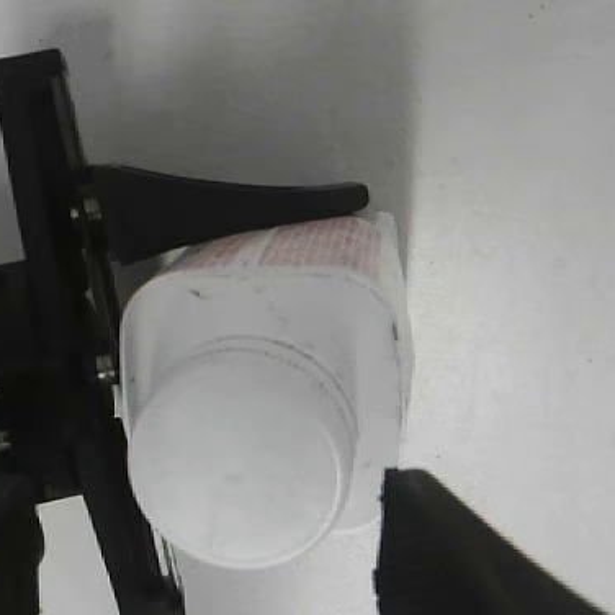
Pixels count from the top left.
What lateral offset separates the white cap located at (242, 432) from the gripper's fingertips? 0.6 centimeters to the right
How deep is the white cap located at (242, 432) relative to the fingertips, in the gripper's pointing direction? 1.1 centimeters
